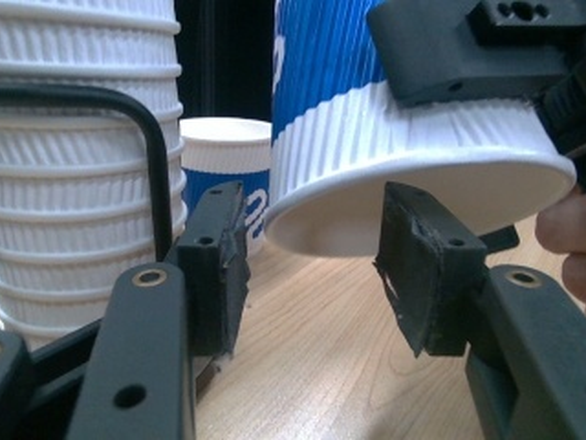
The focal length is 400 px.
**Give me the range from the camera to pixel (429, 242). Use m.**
About 0.079 metres from the camera.

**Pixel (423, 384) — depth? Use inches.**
It's roughly 7.4 inches from the lens.

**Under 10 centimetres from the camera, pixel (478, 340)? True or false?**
True

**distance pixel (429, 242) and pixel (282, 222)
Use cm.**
Looks like 5.0 centimetres.

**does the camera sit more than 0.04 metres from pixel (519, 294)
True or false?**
True

